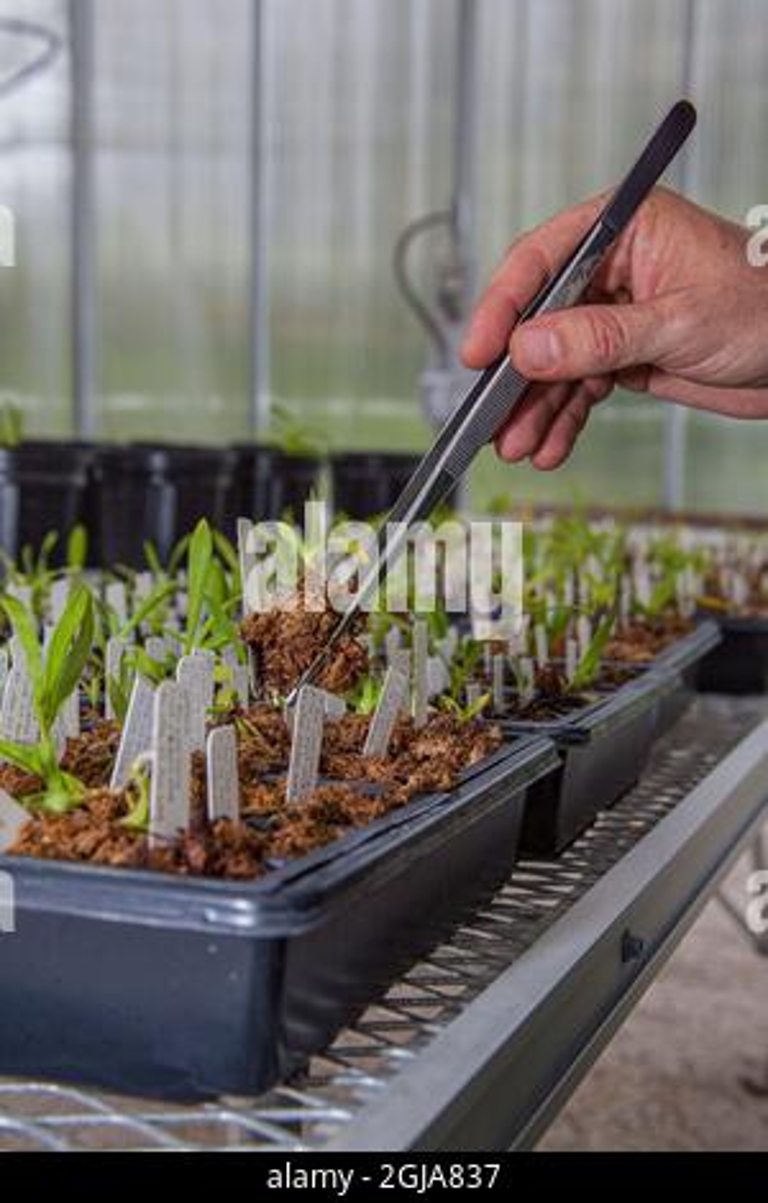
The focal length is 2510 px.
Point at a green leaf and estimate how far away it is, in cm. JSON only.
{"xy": [198, 582], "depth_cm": 130.0}
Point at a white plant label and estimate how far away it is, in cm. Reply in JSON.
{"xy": [170, 766], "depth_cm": 103.0}
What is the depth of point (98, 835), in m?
1.02
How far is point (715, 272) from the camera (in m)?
1.31
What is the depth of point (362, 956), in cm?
104.2
